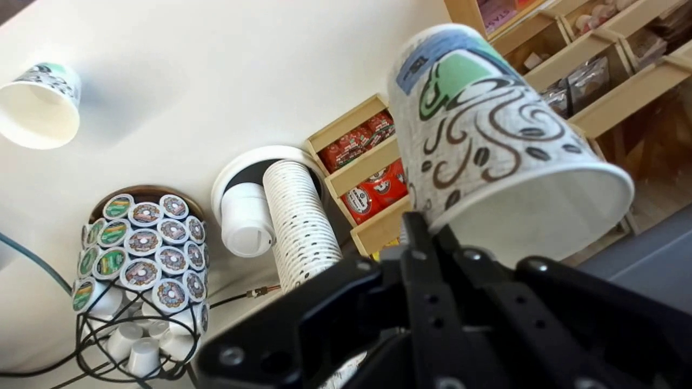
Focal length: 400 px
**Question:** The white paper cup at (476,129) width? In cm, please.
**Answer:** 6.5 centimeters

